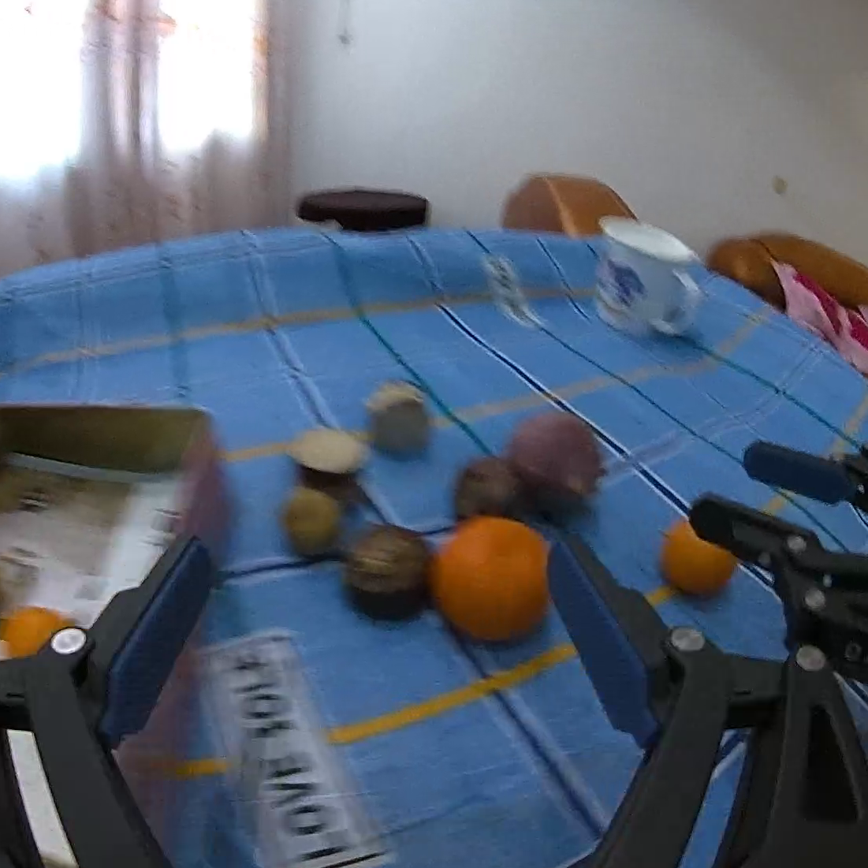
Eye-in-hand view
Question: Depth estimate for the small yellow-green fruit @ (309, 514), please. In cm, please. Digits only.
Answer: 19.4

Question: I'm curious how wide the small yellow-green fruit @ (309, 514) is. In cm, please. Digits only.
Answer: 2.6

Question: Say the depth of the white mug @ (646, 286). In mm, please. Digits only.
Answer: 399

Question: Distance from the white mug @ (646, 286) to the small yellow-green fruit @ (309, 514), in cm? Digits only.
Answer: 38.8

